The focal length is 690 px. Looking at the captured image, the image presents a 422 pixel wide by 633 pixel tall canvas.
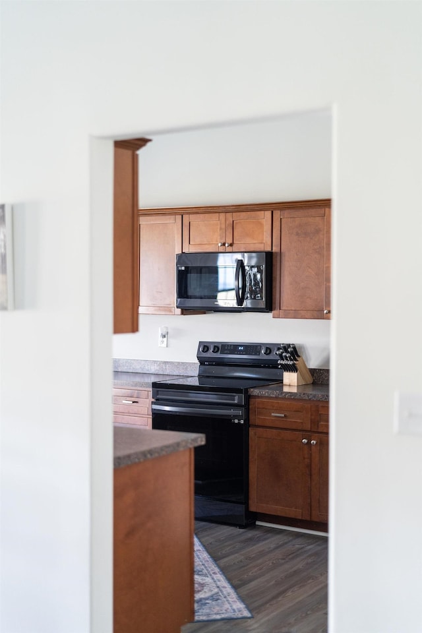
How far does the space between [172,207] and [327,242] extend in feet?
4.34

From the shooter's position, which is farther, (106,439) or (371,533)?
(106,439)

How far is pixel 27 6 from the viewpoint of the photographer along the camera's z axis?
8.20ft

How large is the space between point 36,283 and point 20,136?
21.1 inches

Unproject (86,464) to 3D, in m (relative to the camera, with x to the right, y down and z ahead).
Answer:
(-0.42, 0.50, 2.34)

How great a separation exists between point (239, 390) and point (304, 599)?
56.1 inches

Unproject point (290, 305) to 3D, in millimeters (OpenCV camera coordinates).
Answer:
(528, -72, 4613)

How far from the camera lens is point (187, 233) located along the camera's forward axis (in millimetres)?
4961

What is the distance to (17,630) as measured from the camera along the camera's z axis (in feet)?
8.40

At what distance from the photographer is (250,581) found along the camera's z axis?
365 cm

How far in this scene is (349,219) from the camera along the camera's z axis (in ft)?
6.30

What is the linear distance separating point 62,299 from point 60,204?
1.07 feet

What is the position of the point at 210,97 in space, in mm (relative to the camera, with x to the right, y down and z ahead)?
(-3, -675, 2143)

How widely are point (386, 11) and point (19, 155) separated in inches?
53.1

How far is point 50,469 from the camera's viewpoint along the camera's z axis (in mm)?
2451

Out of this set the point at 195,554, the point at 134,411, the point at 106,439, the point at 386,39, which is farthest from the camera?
the point at 134,411

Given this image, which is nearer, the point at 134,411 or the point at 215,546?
the point at 215,546

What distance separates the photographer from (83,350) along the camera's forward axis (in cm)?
237

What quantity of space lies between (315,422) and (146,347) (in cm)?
176

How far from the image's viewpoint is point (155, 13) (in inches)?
88.6

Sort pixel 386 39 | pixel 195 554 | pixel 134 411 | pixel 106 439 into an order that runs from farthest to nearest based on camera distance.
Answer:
pixel 134 411 → pixel 195 554 → pixel 106 439 → pixel 386 39

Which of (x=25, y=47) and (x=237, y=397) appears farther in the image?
(x=237, y=397)

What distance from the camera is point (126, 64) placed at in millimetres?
2297
